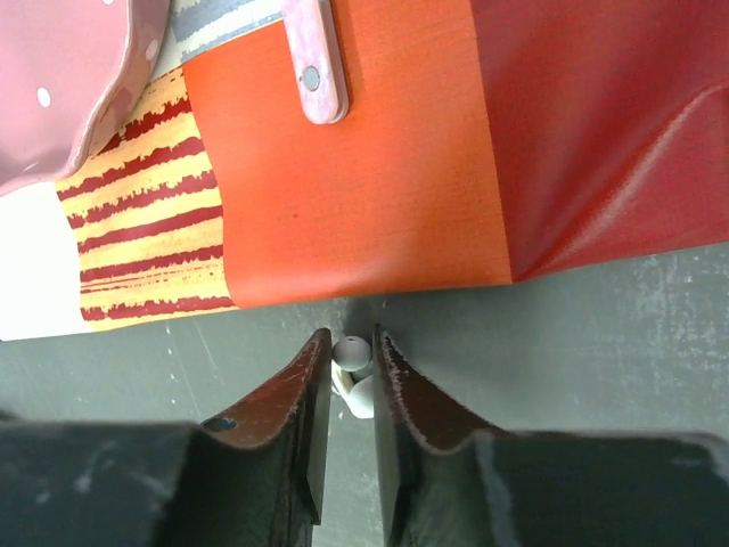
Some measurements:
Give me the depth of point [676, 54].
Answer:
Maybe 87 mm.
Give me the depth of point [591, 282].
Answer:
Maybe 118 mm.
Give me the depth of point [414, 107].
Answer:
Maybe 118 mm.
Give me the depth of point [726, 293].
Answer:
Maybe 107 mm.
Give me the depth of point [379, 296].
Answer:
Maybe 146 mm.
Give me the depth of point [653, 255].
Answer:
Maybe 110 mm.
